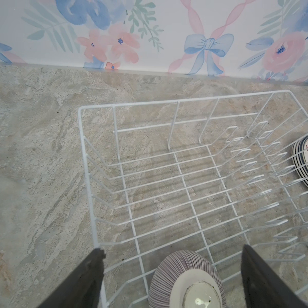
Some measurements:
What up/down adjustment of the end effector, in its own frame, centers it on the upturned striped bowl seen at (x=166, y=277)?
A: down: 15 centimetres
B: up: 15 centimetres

A

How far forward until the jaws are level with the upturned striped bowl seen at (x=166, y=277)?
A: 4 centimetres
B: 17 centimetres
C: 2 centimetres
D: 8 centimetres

D

